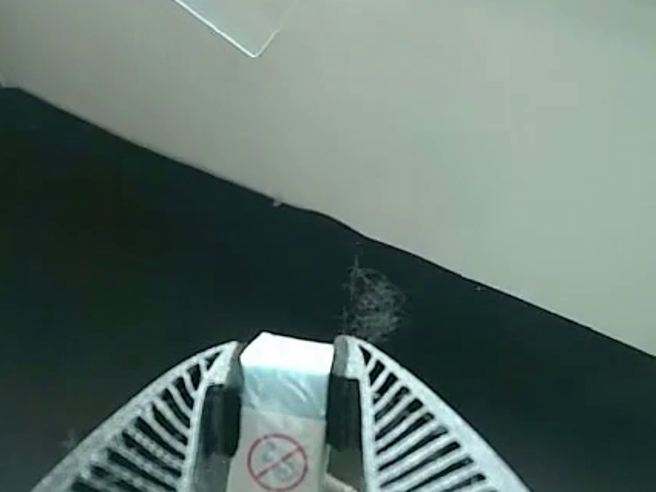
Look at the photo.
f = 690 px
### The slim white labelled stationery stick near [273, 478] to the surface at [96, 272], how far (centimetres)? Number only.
47.2

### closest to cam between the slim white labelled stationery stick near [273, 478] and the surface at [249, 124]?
slim white labelled stationery stick near [273, 478]

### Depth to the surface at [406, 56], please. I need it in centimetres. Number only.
45.9

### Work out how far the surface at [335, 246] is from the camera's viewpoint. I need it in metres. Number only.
0.580

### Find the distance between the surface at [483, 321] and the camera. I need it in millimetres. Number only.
517

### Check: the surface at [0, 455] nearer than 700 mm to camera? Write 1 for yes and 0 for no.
1

